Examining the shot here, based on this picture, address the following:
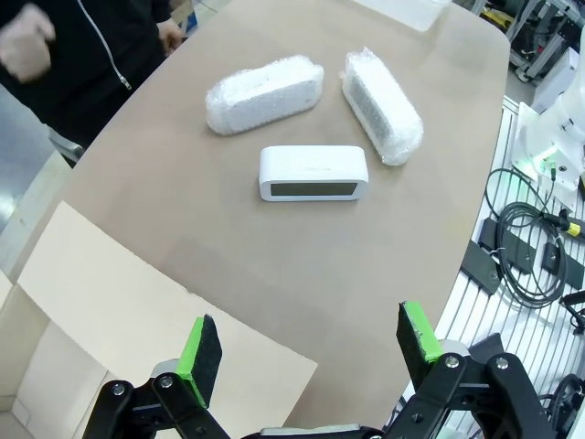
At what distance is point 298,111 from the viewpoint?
0.491 metres

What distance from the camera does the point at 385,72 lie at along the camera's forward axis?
17.19 inches

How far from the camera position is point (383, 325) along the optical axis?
408 mm

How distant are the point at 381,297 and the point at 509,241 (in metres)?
0.379

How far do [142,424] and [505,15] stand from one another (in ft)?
8.583

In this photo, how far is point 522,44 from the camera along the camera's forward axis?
5.216 feet

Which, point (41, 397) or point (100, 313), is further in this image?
point (41, 397)

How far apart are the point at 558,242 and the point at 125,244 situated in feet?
2.832

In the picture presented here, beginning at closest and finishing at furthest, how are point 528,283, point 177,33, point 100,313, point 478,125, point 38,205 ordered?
point 100,313, point 478,125, point 528,283, point 177,33, point 38,205

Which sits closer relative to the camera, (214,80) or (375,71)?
(375,71)

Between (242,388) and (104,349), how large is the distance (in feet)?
0.484

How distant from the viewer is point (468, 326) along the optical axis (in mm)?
547

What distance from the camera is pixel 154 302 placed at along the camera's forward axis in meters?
0.300

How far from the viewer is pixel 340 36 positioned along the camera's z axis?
56.2cm

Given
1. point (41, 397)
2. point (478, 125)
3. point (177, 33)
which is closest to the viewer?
point (41, 397)

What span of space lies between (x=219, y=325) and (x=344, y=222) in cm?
22.8

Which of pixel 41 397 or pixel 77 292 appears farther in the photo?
pixel 41 397

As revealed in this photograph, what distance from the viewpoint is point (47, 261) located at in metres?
0.305

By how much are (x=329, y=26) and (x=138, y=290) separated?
1.879 ft

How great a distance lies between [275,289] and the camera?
417 millimetres

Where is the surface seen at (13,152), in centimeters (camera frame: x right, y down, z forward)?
(-160.9, -40.6, 139.0)

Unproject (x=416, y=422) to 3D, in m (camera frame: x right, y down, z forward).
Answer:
(0.032, 0.051, 0.069)

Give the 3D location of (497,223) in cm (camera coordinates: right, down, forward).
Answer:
(43.2, 0.2, 59.8)
